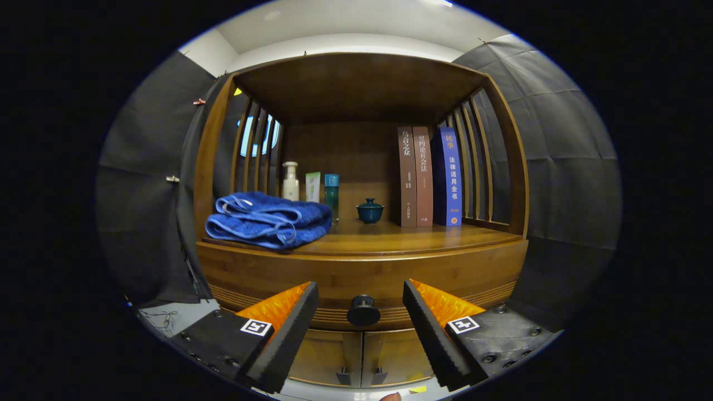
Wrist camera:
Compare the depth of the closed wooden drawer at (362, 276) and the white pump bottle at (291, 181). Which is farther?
the white pump bottle
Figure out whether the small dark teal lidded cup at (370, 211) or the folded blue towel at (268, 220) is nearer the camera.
the folded blue towel
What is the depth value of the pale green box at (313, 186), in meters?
0.467 meters
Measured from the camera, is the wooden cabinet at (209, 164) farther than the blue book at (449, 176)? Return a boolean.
false
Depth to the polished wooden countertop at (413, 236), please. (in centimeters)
29.6 centimeters
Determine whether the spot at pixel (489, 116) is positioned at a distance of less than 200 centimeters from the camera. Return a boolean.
true
